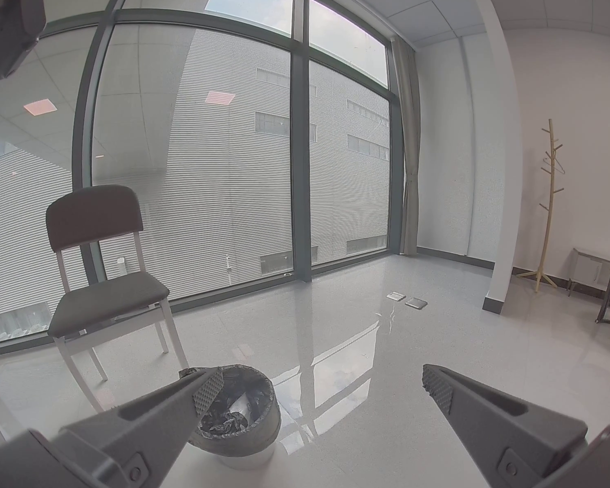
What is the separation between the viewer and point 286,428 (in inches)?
20.65

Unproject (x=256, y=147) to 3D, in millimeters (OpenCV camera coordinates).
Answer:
(-370, -728, 1521)

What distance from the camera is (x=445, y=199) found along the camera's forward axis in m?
2.249

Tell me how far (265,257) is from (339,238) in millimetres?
804

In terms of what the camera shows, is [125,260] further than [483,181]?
No

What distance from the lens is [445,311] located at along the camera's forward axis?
115.0cm

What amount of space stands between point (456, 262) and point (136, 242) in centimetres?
287.3

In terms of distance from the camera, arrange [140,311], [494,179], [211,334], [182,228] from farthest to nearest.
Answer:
[494,179] → [182,228] → [211,334] → [140,311]

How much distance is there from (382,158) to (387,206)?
0.591 meters

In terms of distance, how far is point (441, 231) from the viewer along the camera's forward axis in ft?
7.695

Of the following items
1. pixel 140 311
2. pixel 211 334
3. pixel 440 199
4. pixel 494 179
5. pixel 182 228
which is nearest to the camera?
pixel 140 311

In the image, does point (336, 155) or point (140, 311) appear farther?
point (336, 155)

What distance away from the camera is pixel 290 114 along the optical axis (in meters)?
1.625

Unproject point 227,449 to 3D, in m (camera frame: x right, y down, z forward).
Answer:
(-0.178, 0.432, 0.318)

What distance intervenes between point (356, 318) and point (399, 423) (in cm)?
69.2

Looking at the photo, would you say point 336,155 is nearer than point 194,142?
No

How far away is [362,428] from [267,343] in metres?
0.609

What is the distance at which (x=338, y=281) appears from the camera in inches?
70.03

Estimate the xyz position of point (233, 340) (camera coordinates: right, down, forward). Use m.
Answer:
(-0.374, 0.490, 0.998)

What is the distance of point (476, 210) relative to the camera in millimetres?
1991

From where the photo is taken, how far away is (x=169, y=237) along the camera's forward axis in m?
1.256

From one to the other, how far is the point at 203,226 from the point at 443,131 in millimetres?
2753

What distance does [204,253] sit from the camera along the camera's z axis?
4.613ft
